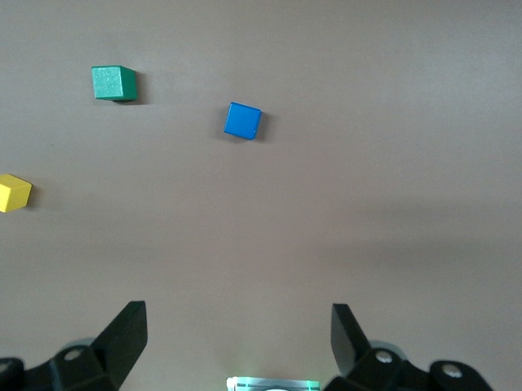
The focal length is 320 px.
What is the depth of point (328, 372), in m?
0.65
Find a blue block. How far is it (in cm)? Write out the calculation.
Location: (241, 124)
Edges: (227, 117), (258, 125)
Span in pixels = √((258 - 227)² + (125 - 117)²) = 32 px
True span ≈ 4.9 cm
Depth = focal length · true span / span in pixels = 320 · 4.9 / 32 = 49.0 cm
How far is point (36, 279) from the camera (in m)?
0.65
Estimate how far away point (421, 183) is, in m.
0.56
